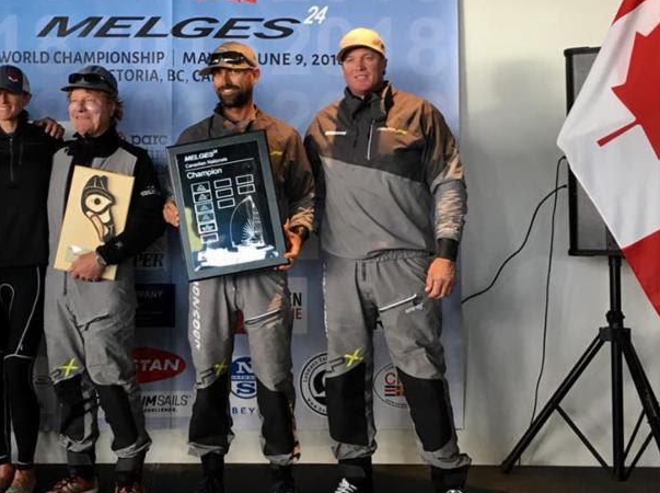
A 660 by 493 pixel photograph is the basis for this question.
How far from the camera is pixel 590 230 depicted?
2.88 m

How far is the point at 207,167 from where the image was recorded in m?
2.48

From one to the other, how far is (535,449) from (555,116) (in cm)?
158

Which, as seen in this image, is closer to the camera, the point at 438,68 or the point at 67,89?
the point at 67,89

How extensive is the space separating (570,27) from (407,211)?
4.74ft

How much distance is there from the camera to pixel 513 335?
10.7ft

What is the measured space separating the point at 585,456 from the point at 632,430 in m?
0.26

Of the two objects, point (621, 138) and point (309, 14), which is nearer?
point (621, 138)

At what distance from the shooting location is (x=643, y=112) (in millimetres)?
2320

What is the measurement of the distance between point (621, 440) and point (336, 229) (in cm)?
158

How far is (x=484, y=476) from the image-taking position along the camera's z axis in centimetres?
305

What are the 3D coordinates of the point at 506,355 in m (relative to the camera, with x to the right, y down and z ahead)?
(0.84, 0.52, 3.25)

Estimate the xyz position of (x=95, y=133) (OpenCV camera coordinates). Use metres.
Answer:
(-0.93, -0.45, 2.62)

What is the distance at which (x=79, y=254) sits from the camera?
2.49 m

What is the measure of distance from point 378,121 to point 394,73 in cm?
71

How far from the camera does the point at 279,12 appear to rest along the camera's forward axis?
3.14m

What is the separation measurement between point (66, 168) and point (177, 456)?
143 centimetres

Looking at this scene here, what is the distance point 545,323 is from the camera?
3.26 meters

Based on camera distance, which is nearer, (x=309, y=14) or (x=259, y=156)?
(x=259, y=156)

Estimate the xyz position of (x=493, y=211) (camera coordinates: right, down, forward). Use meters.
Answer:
(0.77, -0.16, 3.24)

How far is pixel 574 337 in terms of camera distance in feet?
10.7
